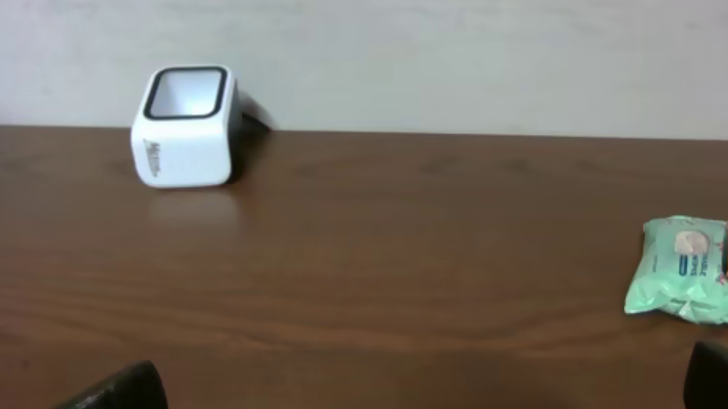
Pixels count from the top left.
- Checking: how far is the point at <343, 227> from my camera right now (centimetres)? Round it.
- approximately 45 centimetres
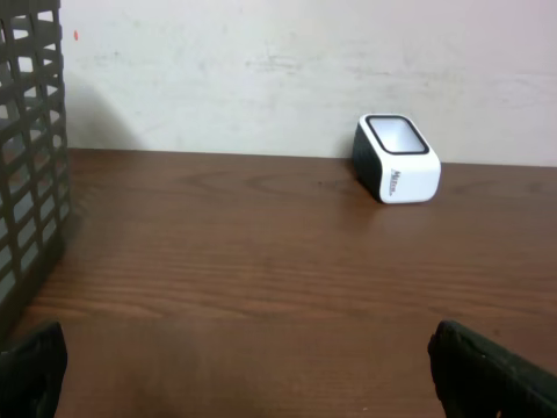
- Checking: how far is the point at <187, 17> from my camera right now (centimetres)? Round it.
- approximately 50 centimetres
